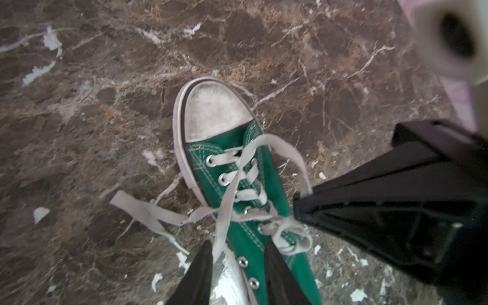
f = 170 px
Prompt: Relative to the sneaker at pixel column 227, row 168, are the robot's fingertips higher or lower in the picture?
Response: lower

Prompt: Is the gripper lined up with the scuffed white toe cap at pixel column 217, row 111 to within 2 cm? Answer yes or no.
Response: no

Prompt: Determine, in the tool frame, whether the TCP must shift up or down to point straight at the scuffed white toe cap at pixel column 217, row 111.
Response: up

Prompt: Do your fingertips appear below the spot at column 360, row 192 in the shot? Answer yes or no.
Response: yes

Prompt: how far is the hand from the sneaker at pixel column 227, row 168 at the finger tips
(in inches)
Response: roughly 2.6 in

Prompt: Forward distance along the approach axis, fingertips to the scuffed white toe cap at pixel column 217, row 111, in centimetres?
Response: roughly 9.0 cm

